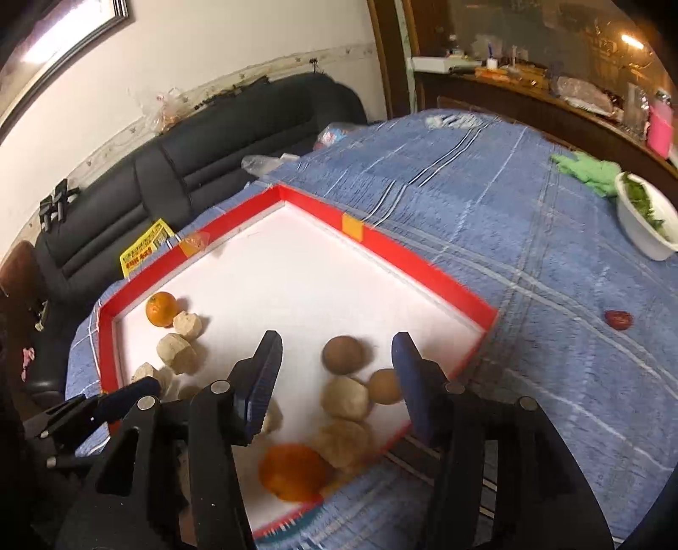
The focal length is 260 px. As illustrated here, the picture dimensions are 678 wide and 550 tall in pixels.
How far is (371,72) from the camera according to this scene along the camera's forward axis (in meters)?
1.14

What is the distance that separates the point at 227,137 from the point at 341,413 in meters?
1.10

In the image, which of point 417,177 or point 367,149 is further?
point 367,149

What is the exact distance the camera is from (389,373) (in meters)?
0.13

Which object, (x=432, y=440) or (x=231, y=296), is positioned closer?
(x=432, y=440)

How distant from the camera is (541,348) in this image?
5.25 inches

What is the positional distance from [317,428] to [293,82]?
1.25 m

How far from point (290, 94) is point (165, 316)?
43.57 inches

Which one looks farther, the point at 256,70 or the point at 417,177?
the point at 256,70

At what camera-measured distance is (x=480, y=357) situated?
0.14 m

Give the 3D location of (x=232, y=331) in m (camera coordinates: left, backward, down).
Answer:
(0.079, -0.188, 0.043)

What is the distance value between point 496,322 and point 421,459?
0.345 ft

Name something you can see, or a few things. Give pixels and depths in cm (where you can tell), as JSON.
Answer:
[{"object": "small red fruit", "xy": [618, 320]}, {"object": "green cloth", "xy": [587, 167]}, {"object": "brown round fruit", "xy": [342, 354], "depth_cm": 14.9}, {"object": "red-rimmed white tray", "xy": [352, 226], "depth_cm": 21.8}, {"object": "small brown fruit", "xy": [384, 386], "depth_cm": 12.9}]

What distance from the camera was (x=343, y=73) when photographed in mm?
1090

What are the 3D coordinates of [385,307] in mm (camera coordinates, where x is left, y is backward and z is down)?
(-36, -181, 22)

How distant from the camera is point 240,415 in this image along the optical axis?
0.226 ft

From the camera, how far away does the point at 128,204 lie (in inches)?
31.43

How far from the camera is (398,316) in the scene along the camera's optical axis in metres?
0.17
